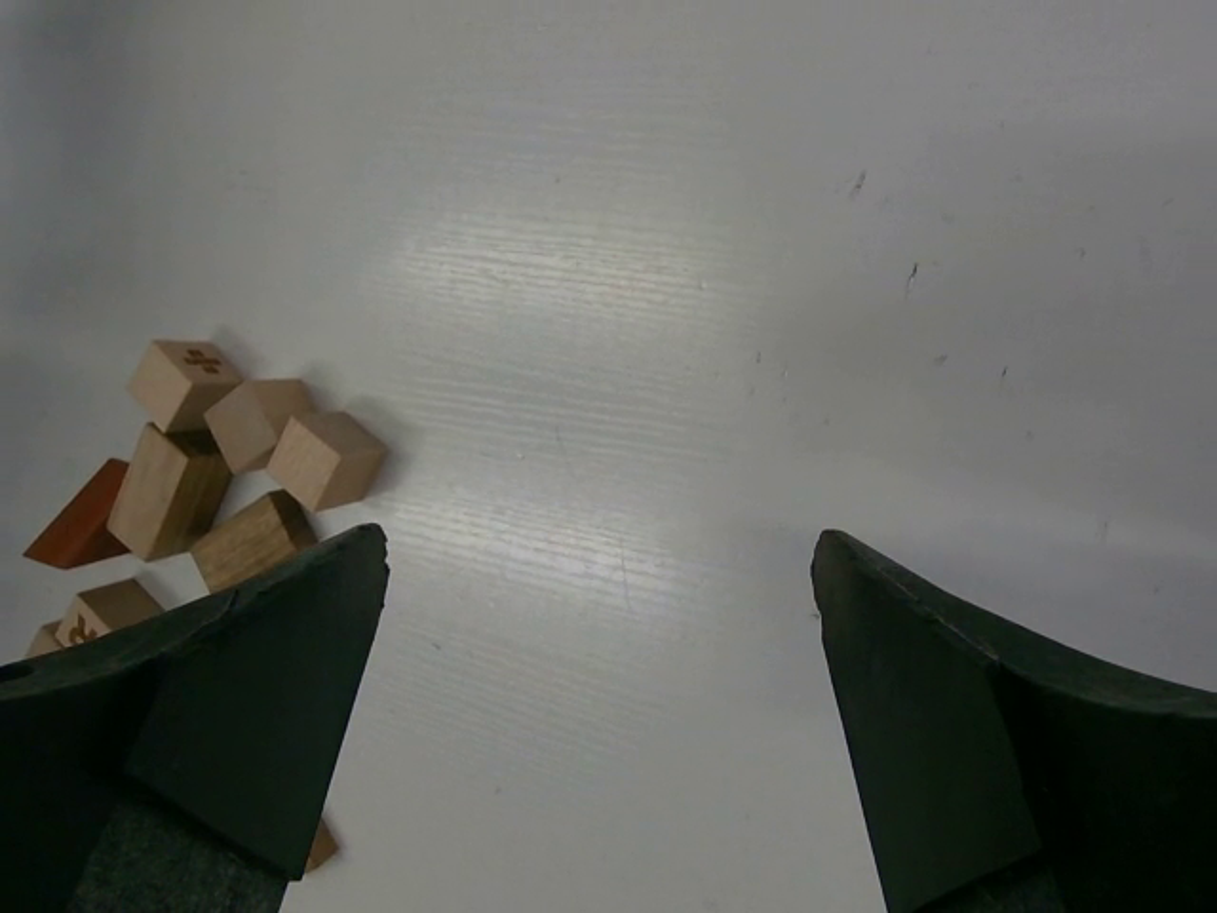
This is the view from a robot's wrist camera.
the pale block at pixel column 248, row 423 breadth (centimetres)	2.9
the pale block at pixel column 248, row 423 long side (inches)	1.8
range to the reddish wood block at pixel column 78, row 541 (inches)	13.8
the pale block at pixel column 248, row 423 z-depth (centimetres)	31.4
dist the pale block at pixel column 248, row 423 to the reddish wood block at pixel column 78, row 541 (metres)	0.119
